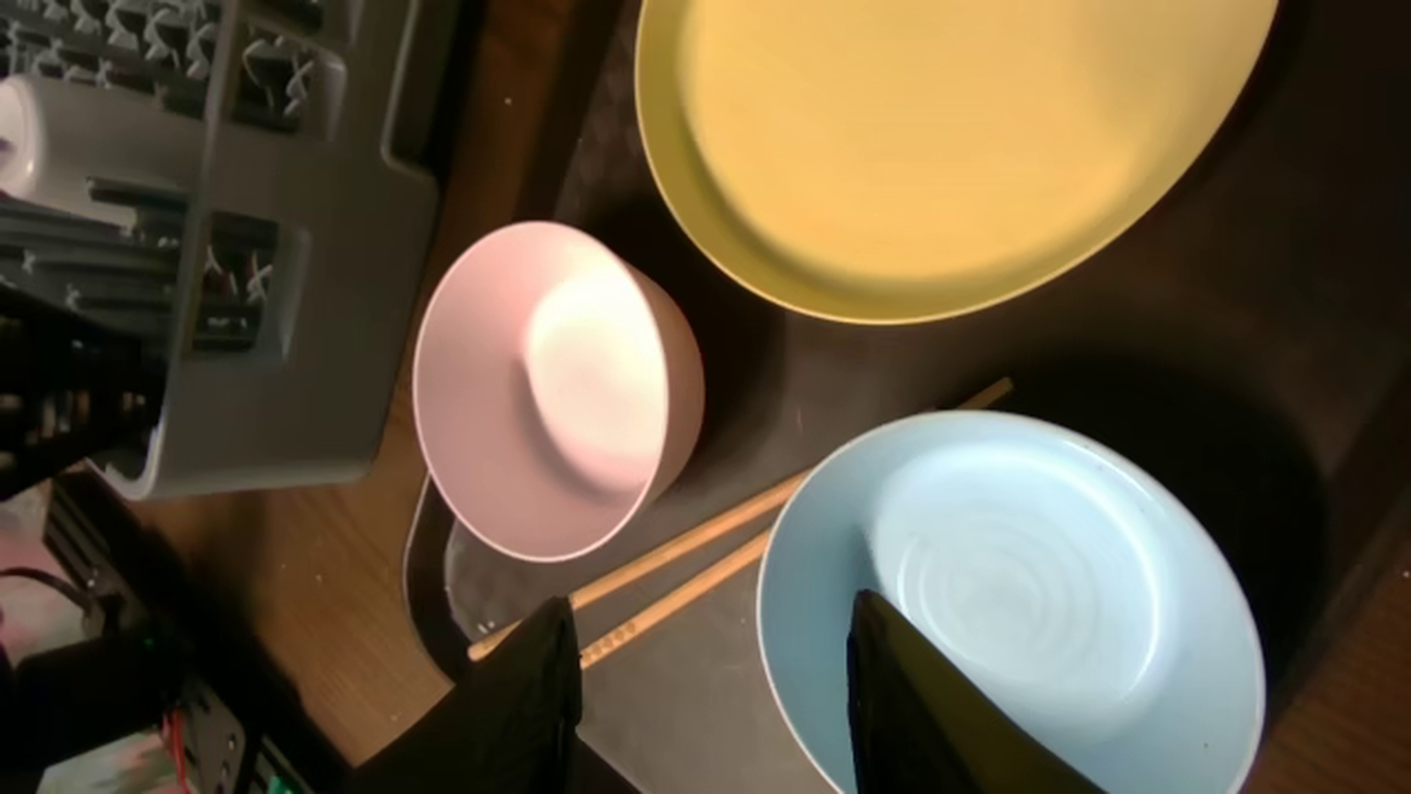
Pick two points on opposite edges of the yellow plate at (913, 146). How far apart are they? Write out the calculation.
True size: about 16.6 cm
Edges: (651, 162), (1191, 162)
Size in the image = 1191 - 651 = 540 px
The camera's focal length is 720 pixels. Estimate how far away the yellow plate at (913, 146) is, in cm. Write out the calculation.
Distance = focal length * true size / size in the image = 720 * 16.6 / 540 = 22.1 cm
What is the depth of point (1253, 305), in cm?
18.8
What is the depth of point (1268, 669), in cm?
19.1
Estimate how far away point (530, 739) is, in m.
0.072
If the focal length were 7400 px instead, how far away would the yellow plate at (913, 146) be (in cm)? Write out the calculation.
Distance = focal length * true size / size in the image = 7400 * 16.6 / 540 = 227.5 cm
